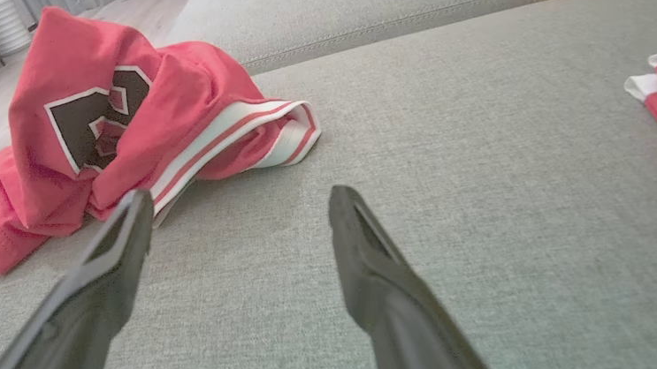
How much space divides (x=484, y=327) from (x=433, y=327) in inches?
4.21

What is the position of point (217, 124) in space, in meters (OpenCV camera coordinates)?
(-0.057, -0.031, 0.220)

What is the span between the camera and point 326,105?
31.0cm

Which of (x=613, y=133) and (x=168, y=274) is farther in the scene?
(x=613, y=133)

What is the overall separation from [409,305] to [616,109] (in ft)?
0.741

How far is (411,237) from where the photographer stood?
204 mm

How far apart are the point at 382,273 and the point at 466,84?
242mm

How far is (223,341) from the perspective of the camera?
17.8 cm

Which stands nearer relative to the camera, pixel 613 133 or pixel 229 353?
pixel 229 353

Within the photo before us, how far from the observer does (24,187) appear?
0.205 m

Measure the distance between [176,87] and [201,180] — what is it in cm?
6.9

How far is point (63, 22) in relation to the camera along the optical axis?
18.9 cm

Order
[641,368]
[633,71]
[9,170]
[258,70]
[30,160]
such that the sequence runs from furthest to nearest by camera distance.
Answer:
[258,70], [633,71], [9,170], [30,160], [641,368]

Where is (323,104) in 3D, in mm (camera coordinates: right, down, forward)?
(-4, -56, 312)

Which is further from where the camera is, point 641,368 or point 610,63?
point 610,63

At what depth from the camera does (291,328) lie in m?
0.178

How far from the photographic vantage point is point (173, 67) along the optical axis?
0.679 feet

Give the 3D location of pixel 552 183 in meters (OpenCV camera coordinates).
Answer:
(0.097, -0.001, 0.217)

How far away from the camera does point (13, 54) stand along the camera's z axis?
2.647 m

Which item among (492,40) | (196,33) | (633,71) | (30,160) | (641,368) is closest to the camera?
(641,368)

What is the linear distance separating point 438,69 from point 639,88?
115mm

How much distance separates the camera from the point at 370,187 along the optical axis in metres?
0.233
